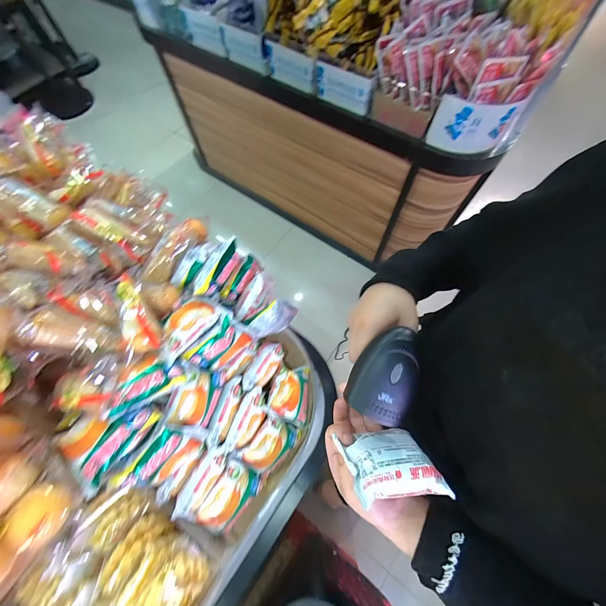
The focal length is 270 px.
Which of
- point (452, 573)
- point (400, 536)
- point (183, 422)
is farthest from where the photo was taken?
point (183, 422)

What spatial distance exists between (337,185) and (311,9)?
1.725 feet

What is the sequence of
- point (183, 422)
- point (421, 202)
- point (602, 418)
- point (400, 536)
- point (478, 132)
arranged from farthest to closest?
point (421, 202), point (478, 132), point (183, 422), point (400, 536), point (602, 418)

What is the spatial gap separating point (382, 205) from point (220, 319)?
92.2cm

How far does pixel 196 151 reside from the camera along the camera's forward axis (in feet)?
5.72

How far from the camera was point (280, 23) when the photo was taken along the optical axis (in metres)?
0.80

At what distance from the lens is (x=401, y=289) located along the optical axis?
299 mm

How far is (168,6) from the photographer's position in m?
1.08

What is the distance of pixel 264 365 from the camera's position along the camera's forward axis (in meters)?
0.42

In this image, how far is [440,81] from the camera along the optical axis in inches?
27.33

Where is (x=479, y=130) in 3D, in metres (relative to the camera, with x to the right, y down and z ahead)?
(0.472, -0.461, 0.727)

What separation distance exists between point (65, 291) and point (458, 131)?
3.072ft

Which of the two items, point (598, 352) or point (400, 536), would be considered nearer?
point (598, 352)

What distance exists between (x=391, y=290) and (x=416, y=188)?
0.77 meters

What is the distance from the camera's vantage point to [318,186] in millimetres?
1254

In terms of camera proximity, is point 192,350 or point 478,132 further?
point 478,132

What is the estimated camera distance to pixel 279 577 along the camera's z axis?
0.76 meters

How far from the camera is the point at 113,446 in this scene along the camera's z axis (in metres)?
0.30

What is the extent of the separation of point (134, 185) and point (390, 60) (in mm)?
721

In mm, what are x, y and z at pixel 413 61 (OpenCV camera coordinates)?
(279, -611, 688)

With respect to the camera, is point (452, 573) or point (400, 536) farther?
point (400, 536)

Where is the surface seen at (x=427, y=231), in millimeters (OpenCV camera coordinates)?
(513, -296, 1125)

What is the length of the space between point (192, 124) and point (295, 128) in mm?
853
